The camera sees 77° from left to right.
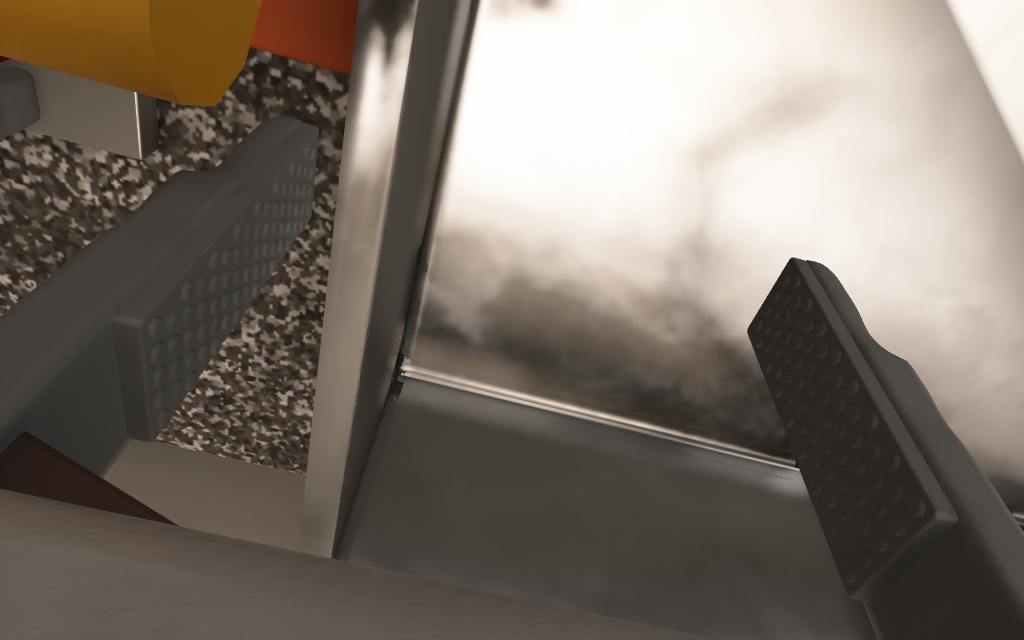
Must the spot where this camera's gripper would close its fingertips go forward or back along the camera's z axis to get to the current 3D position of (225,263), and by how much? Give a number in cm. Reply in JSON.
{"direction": "back", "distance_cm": 4.6}

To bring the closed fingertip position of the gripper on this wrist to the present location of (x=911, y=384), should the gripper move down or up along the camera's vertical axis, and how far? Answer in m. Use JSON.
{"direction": "down", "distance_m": 0.030}

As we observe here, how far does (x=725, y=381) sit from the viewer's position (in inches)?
15.66

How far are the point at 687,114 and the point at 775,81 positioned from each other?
4.0cm

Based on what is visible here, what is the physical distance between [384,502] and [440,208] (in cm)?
15.5

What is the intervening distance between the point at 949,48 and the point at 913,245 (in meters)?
0.098

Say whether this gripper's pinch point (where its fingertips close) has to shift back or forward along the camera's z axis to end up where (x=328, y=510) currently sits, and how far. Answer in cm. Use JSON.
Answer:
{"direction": "forward", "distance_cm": 12.5}

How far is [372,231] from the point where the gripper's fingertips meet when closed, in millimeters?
68

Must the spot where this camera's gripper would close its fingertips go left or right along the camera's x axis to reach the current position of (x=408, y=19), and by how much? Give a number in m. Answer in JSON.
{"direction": "left", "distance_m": 0.033}

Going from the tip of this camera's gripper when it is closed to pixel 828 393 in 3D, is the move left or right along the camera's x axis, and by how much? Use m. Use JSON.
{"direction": "right", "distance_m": 0.049}

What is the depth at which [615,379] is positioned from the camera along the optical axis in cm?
40.3

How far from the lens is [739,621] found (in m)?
0.331

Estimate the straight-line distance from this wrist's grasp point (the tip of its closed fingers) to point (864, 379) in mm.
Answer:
68

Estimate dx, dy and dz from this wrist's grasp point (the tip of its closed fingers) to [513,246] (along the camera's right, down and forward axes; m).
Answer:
(-0.008, -0.021, 0.208)

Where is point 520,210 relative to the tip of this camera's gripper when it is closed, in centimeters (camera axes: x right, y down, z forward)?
(-0.4, -3.9, 19.5)

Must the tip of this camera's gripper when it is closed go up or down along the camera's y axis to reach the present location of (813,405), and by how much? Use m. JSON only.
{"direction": "down", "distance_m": 0.035}

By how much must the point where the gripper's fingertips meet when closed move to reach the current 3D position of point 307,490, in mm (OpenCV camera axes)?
(-91, 88, 118)

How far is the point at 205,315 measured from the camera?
0.312 ft

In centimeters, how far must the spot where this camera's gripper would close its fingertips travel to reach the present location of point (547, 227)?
20.2

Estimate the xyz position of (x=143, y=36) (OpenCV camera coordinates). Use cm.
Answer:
(-4.0, -3.1, 7.1)
